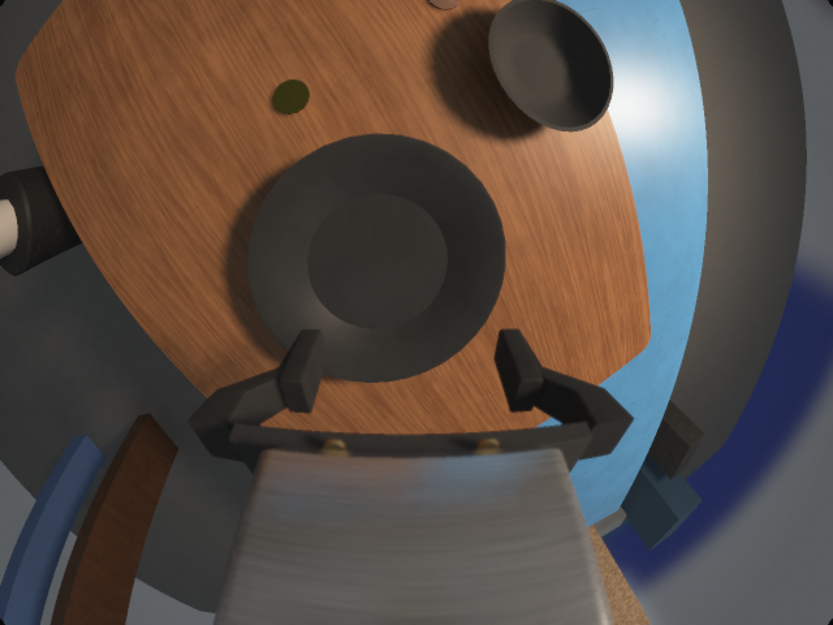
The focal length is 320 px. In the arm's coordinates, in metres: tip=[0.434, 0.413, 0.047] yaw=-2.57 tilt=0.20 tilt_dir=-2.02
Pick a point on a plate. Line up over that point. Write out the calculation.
Plate: pixel (378, 255)
Spot straight below the gripper: (384, 268)
Error right in the image ≈ -0.004 m
Error up in the image ≈ 0.009 m
Image right, in the arm's axes = (cos(yaw), sin(yaw)) = (cos(-2.57), sin(-2.57)) = (-0.841, -0.541)
Image up, in the arm's axes = (-sin(yaw), cos(yaw)) = (0.541, -0.841)
Move = error right × image right + error up × image up = -0.004 × (-0.841, -0.541) + 0.009 × (0.541, -0.841) = (0.008, -0.005) m
New position = tip + move = (0.434, 0.413) + (0.008, -0.005) = (0.442, 0.408) m
Length of the move = √(0.008² + (-0.005)²) = 0.009 m
Lined up to begin with (within 0.02 m)? 0.009 < 0.02, so yes
